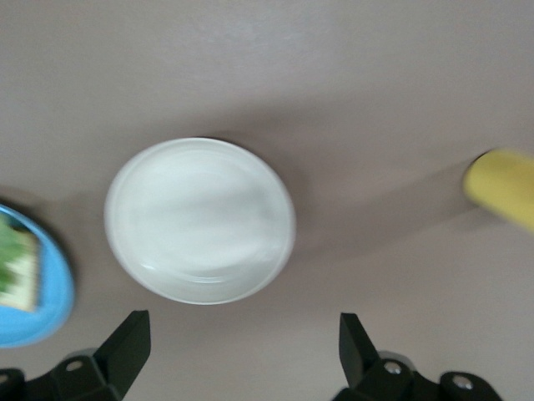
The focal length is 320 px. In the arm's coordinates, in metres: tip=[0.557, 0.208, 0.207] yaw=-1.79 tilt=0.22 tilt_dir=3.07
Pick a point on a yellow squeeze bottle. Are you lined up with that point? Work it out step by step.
Yellow squeeze bottle: at (501, 188)
Going straight down, the gripper lands at: (250, 194)
Offset right in the image ≈ 0.245 m
Offset up in the image ≈ 0.017 m
Image right, in the arm's axes = (cos(yaw), sin(yaw)) = (cos(-1.79), sin(-1.79)) = (-0.217, -0.976)
Image up, in the arm's axes = (-sin(yaw), cos(yaw)) = (0.976, -0.217)
Move = offset right × image right + offset up × image up = 0.245 × (-0.217, -0.976) + 0.017 × (0.976, -0.217) = (-0.037, -0.243) m
Goal = tip + move = (0.557, 0.208) + (-0.037, -0.243) = (0.520, -0.035) m
Length of the move = √((-0.037)² + (-0.243)²) = 0.246 m
Lined up (within 0.02 m)? 0.246 ≥ 0.02, so no
